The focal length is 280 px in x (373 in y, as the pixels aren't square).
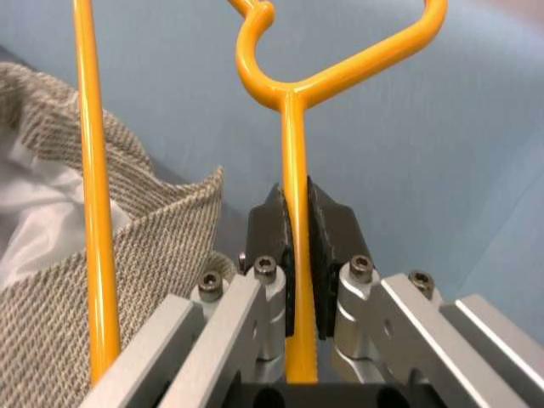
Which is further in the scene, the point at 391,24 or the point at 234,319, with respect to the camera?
the point at 391,24

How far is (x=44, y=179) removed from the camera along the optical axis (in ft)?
0.769

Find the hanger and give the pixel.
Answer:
(293, 153)

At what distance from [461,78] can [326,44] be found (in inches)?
7.31

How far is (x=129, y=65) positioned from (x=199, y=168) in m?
0.224

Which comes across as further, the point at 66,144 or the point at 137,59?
the point at 137,59

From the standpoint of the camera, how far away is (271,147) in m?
0.498

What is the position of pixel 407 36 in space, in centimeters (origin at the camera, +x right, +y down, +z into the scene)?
(6.9, -6.2, 13.6)

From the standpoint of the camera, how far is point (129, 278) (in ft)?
0.730

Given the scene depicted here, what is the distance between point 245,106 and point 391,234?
0.300m

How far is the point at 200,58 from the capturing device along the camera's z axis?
514mm

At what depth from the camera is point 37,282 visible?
190 mm

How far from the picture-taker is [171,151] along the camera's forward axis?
59.9cm

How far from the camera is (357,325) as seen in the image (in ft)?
0.273

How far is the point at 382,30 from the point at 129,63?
19.61 inches

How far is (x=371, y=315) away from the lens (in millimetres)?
78

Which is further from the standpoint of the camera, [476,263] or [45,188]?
[476,263]

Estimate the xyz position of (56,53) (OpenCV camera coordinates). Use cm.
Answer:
(-51.7, -27.4, 66.8)
